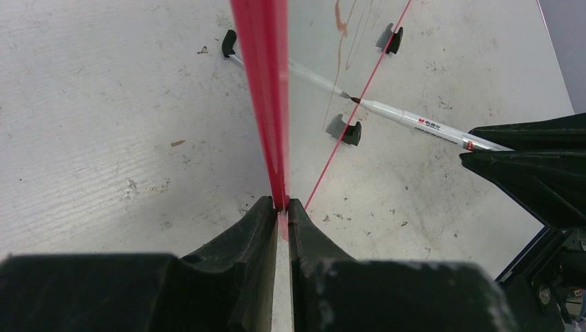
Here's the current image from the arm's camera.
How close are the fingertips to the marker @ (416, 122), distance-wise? 0.109 m from the fingertips.
